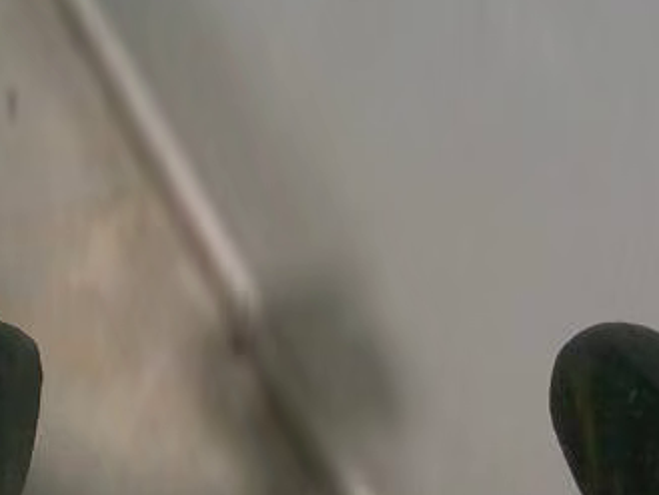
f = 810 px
Q1. So how far away from us is the spot at 131,85 in this picture? Answer in a sentence.
A1. The spot at 131,85 has a depth from the camera of 713 millimeters.

Q2. How far away from the viewer does the spot at 163,93 sit? Answer in a sentence.
A2. Measured from the camera, the spot at 163,93 is 628 millimeters away.

Q3. Between the spot at 261,239 and the spot at 147,173, which is further from where the shot was taken? Answer in a sentence.
A3. Of the spot at 147,173 and the spot at 261,239, the one with the larger depth is the spot at 147,173.

Q4. Depth of the spot at 199,243 from the viewer? Answer in a sentence.
A4. Relative to the camera, the spot at 199,243 sits at a depth of 690 millimeters.

